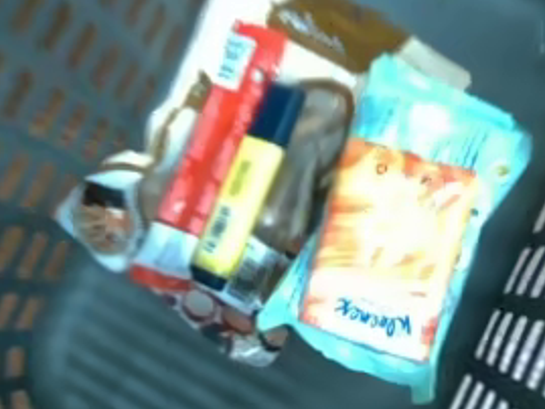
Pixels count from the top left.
| camera proximity the orange tissue pack near [385, 250] vs the red box near [215, 126] | the orange tissue pack |
| the red box near [215, 126]–the point at [539, 88] distance | 18.9 centimeters |
| the point at [434, 223] depth value | 26.7 centimeters |
| the point at [539, 88] depth from viewpoint | 37.6 centimeters |
